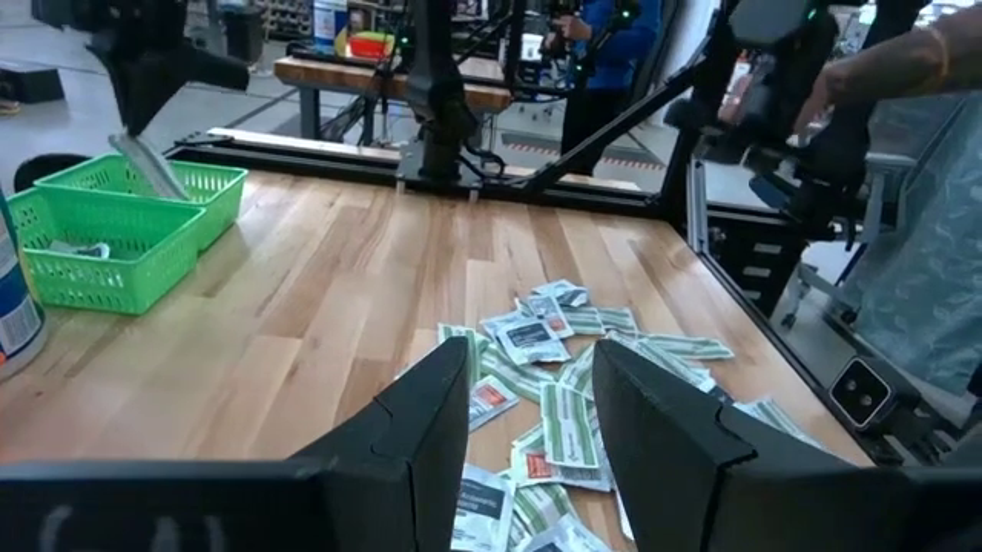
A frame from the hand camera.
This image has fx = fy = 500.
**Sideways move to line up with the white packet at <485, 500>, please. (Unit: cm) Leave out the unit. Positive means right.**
-1.6

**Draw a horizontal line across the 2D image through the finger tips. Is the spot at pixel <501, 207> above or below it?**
above

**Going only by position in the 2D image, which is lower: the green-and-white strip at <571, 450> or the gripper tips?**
the green-and-white strip at <571, 450>

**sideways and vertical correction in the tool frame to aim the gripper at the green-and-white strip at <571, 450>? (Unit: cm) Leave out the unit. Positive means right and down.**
4.3, 17.2

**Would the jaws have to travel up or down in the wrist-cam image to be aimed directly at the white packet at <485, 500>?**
down

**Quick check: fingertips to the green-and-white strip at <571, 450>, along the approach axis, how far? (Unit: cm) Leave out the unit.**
18.8

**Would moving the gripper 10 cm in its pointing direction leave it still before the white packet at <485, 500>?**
yes

